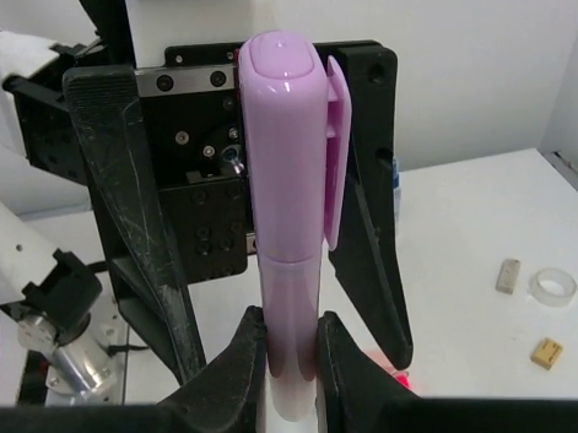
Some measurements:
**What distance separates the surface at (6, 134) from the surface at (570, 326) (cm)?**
60.4

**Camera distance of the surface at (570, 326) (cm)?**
56.4

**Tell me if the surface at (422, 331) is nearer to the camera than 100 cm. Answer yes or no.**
Yes.

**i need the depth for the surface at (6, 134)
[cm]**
29.8

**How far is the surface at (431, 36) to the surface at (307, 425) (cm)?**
61.4

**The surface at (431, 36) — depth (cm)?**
77.7

